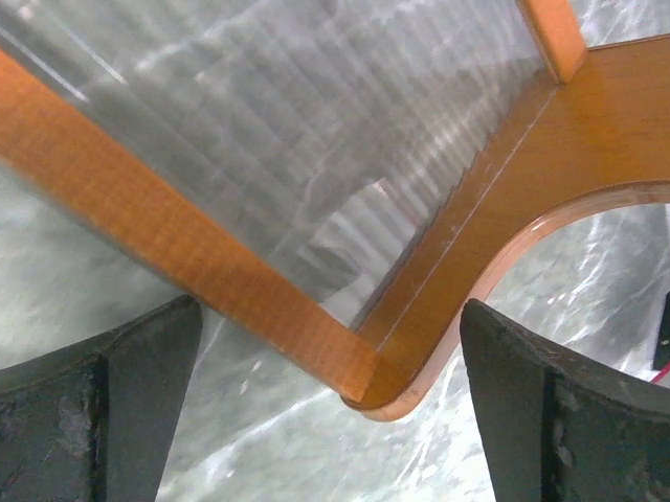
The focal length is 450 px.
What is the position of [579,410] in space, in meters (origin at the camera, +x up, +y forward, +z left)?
(-0.026, 0.072, -0.040)

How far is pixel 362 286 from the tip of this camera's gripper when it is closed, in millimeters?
43

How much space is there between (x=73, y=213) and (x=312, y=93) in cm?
8.7

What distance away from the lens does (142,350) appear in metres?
0.110

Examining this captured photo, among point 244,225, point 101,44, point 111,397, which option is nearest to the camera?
point 111,397

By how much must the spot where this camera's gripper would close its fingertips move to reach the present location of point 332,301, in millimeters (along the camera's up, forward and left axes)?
(-2, 34, -2)

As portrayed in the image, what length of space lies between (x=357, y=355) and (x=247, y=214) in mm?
67

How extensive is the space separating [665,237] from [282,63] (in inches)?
12.76

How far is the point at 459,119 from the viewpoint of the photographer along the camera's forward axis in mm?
202

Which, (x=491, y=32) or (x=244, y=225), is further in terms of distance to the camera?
(x=491, y=32)

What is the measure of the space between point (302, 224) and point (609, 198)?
4.35 inches

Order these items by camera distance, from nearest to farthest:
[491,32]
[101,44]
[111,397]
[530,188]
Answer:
[111,397] < [101,44] < [530,188] < [491,32]

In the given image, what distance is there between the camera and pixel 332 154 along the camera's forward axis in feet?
0.562

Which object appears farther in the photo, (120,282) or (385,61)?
(385,61)

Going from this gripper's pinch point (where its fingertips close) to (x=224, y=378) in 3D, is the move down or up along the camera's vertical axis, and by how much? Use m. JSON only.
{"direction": "down", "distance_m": 0.028}

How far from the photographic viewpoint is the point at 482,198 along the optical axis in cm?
19.5

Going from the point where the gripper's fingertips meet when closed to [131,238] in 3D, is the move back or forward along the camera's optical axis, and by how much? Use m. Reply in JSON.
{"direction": "back", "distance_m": 0.022}

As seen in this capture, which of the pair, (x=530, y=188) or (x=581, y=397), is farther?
(x=530, y=188)

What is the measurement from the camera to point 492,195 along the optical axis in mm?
193

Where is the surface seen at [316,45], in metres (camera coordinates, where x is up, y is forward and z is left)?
(0.073, 0.160, 0.006)

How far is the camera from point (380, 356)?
179 millimetres

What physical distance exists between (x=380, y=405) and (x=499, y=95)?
0.498 ft

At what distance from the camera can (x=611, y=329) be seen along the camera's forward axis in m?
0.313

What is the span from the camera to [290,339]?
15.7 cm

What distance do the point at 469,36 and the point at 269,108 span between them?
101 millimetres

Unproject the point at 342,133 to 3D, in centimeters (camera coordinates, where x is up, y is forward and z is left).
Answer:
(4.5, 17.2, -0.3)

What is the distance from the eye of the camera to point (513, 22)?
0.684 ft
